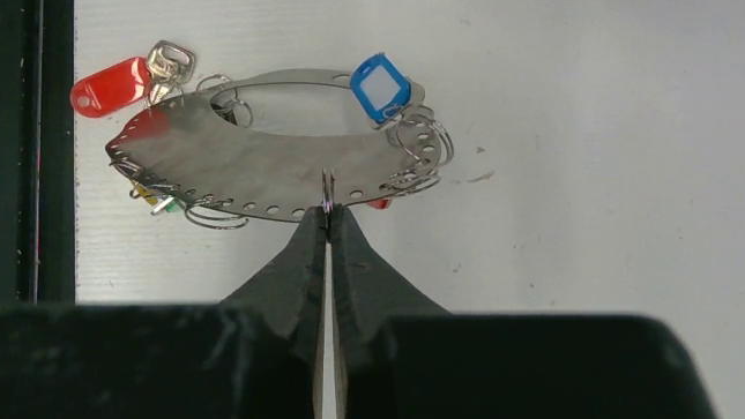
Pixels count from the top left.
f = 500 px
What's the camera's distance to the red-tagged key seen at (110, 89)?
10.9 in
Would the red-tagged key seen at (110, 89) go between two walls 0.52 in apart? Write 1 for yes and 0 for no.
0
Whats the length of the red-tagged key seen at (110, 89)
1.8 in
